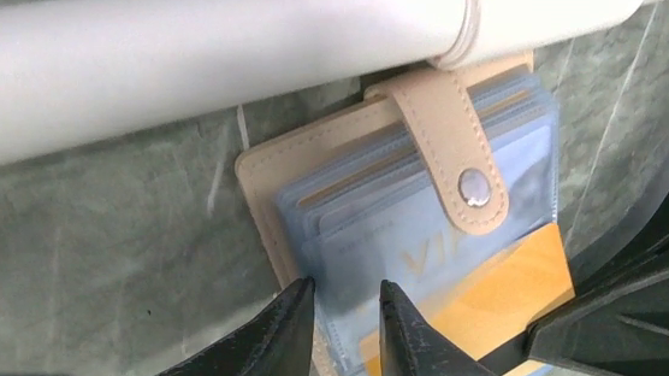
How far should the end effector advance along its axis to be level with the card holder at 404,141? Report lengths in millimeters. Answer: About 32 mm
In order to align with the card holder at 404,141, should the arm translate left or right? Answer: Right
